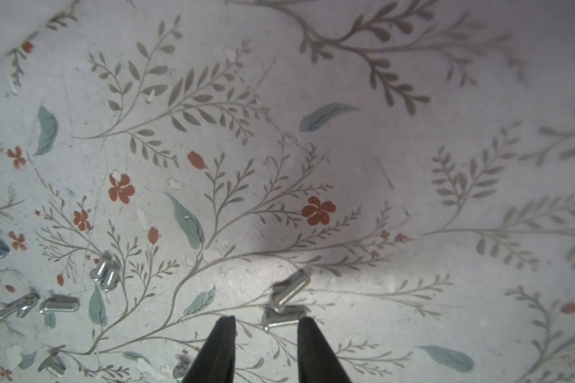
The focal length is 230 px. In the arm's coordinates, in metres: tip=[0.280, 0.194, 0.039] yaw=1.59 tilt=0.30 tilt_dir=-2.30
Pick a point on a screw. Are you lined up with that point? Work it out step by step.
Screw: pixel (280, 297)
Where the gripper would land: (278, 286)
Gap right in the picture ≈ 0.002 m
Gap up in the picture ≈ -0.004 m
Picture right, in the arm's axes = (cos(yaw), sin(yaw)) = (cos(1.59), sin(1.59)) = (-0.019, 1.000)
Picture up, in the arm's axes = (-sin(yaw), cos(yaw)) = (-1.000, -0.019)
Move = gap right * picture right + gap up * picture up = 0.002 * (-0.019, 1.000) + (-0.004) * (-1.000, -0.019) = (0.004, 0.002) m
Target = tip + move = (0.280, 0.194) + (0.004, 0.002) = (0.284, 0.196) m
Distance to move = sqrt(0.004^2 + 0.002^2) = 0.004 m
Lined up (within 0.02 m)? 0.004 < 0.02, so yes
